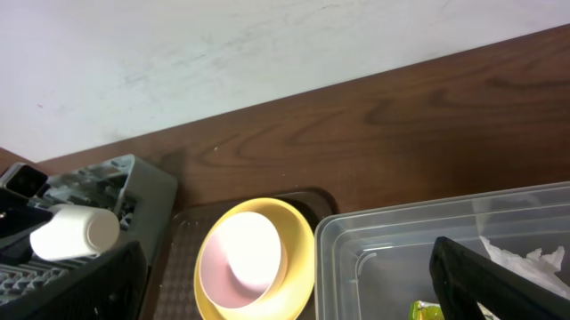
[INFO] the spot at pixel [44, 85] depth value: 60.3 cm.
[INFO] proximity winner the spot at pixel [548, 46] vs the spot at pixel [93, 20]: The spot at pixel [548, 46].
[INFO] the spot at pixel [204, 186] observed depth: 52.4 cm.
